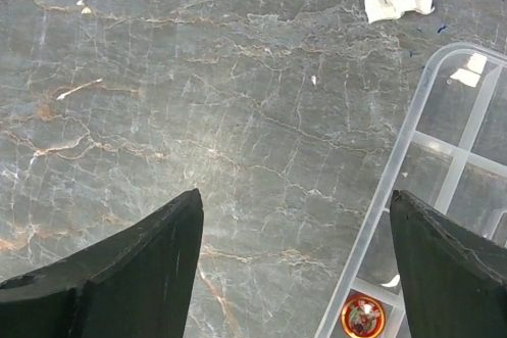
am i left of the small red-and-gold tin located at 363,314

Yes.

